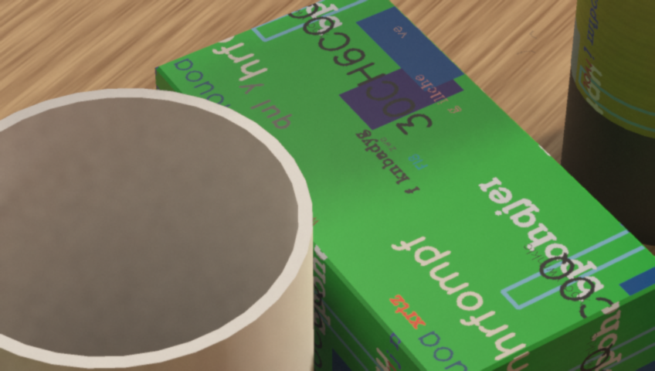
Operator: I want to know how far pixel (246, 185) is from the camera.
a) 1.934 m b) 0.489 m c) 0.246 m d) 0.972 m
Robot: b
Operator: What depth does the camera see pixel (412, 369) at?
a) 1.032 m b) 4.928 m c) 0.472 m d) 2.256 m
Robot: c
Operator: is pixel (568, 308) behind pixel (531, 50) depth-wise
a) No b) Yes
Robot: a
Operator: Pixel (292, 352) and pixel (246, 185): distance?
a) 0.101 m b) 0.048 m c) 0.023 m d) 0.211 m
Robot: b
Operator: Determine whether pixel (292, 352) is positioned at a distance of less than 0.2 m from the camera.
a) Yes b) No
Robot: b
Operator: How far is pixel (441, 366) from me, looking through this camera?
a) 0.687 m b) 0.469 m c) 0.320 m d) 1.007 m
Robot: b
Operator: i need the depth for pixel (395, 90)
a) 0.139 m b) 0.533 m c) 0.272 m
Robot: b
